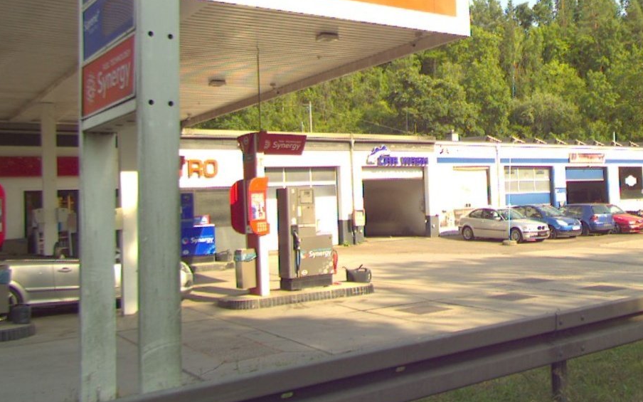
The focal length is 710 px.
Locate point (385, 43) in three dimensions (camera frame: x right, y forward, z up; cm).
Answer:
(134, 1429, 311)

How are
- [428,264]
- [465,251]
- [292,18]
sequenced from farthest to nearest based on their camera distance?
[465,251] → [428,264] → [292,18]

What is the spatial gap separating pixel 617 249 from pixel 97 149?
20.6 metres

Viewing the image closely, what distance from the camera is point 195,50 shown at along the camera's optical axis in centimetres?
1441

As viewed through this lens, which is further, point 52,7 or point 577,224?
point 577,224

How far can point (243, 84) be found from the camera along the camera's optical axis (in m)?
18.7

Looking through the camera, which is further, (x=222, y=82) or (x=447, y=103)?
(x=447, y=103)

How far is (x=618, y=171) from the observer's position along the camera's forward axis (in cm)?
3830

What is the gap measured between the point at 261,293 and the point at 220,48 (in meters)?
4.65

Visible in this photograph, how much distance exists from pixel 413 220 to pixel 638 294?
20467 millimetres

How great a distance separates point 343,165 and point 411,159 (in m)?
3.35

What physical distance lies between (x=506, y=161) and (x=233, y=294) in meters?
22.8

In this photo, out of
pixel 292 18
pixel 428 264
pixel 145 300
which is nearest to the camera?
pixel 292 18

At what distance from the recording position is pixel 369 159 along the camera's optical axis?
29570mm

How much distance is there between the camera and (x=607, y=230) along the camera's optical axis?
31.0m

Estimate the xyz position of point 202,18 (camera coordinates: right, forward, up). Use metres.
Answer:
(-1.89, 11.86, 2.88)

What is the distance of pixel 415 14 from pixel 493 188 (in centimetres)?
2264

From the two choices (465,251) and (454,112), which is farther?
(454,112)

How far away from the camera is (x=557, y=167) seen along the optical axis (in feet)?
117

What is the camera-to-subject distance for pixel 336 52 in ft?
49.2

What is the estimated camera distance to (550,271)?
56.8 feet

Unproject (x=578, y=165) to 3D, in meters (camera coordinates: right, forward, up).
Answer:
(14.07, 36.97, 1.82)

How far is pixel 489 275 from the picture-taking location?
16.9 metres
